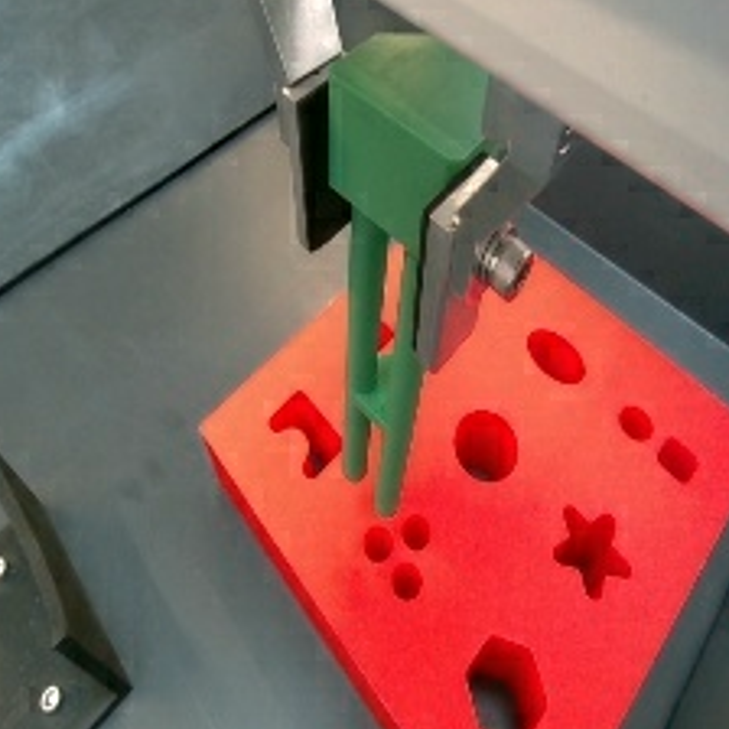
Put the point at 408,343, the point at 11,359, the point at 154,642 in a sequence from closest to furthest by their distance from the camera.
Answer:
the point at 408,343, the point at 154,642, the point at 11,359

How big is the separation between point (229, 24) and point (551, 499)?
1.513 feet

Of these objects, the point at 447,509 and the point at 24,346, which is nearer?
the point at 447,509

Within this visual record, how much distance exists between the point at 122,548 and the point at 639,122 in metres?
0.328

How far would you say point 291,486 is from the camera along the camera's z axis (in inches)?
10.79

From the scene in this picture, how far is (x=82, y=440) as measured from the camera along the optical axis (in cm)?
34.8

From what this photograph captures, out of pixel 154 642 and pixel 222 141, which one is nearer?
pixel 154 642

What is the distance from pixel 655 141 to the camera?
0.210ft

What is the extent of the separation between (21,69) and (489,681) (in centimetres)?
50.5

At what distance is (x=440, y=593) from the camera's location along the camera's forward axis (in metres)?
0.246

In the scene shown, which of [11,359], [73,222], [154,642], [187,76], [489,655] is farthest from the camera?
[187,76]

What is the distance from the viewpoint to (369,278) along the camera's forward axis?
168mm

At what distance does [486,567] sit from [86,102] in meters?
0.445

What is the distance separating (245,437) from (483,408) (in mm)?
138

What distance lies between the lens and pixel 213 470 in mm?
336

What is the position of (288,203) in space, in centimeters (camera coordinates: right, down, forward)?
(-6.9, -10.9, 46.0)

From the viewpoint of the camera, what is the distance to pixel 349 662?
0.798 feet

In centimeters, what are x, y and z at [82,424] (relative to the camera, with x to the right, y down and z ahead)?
(-19.9, 3.2, 35.4)

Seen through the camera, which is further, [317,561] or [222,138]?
[222,138]

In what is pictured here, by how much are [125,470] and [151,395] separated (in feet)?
0.153

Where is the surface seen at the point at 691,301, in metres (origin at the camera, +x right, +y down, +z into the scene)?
(0.247, -0.036, 0.385)

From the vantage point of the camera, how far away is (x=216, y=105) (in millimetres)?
501

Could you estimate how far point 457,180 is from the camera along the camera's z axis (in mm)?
117
